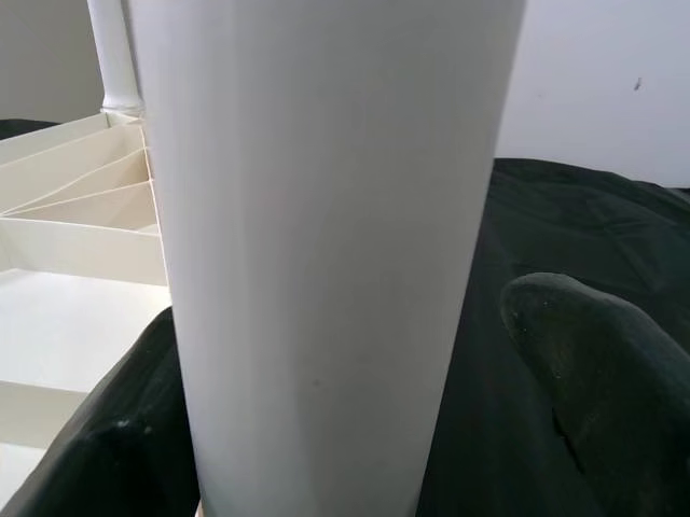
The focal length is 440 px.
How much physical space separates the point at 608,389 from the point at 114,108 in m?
0.555

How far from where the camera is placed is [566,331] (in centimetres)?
7.7

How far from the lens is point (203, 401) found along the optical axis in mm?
58

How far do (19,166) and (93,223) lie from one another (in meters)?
0.122

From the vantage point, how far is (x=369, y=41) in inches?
1.64

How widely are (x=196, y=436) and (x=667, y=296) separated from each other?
0.898ft

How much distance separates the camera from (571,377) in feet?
0.242

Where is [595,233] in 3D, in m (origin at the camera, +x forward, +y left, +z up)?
(0.324, -0.187, 0.014)

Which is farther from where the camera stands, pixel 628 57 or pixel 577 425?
pixel 628 57

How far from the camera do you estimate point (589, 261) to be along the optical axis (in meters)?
0.285

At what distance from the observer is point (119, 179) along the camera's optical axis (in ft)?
1.123

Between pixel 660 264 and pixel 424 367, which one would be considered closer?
pixel 424 367

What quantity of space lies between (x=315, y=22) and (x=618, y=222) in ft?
1.225

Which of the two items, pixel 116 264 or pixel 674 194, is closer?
pixel 116 264

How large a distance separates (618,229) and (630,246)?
29 mm

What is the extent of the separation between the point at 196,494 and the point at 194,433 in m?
0.012

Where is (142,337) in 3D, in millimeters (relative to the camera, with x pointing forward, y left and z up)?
(71, 33, -14)

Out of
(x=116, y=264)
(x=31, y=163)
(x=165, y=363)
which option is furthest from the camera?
(x=31, y=163)

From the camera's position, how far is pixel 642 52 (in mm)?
428

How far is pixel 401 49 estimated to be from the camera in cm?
4.2

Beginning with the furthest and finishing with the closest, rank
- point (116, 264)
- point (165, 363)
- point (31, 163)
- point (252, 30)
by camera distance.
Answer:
point (31, 163), point (116, 264), point (165, 363), point (252, 30)

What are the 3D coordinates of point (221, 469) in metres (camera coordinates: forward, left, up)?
(0.061, 0.017, -0.031)

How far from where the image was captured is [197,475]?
66mm
